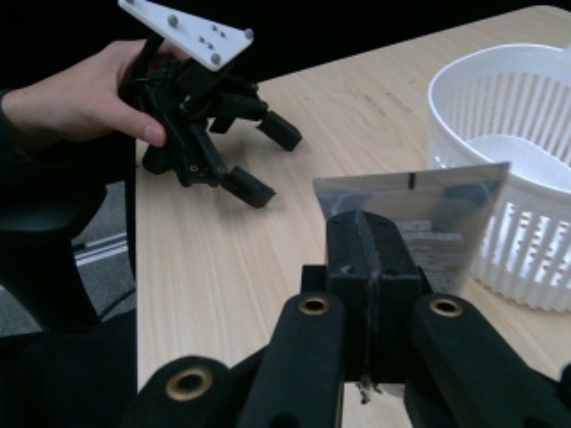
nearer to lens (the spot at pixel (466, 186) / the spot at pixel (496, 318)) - the spot at pixel (466, 186)
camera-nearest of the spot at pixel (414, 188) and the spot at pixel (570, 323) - the spot at pixel (414, 188)
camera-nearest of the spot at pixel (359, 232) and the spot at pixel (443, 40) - the spot at pixel (359, 232)
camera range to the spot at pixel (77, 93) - 311 mm
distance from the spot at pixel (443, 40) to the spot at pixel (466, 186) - 475 mm
